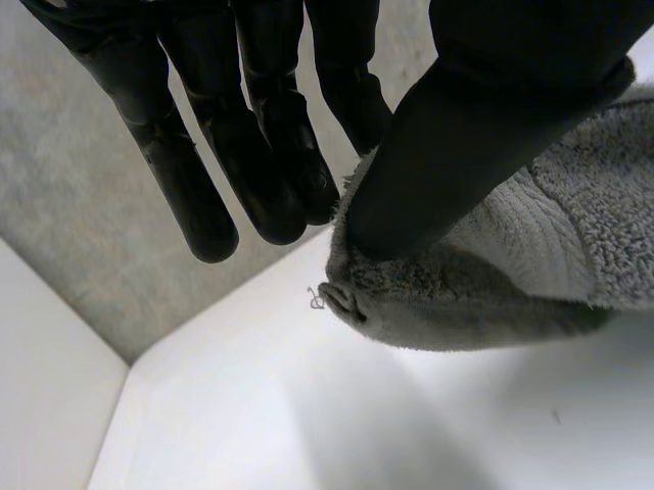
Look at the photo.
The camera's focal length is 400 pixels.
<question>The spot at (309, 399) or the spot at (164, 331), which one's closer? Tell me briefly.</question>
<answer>The spot at (309, 399), by the look of it.</answer>
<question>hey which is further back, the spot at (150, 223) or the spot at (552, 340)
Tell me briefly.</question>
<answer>It would be the spot at (150, 223).</answer>
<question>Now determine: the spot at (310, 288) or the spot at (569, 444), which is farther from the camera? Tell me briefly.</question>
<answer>Farther: the spot at (310, 288)</answer>
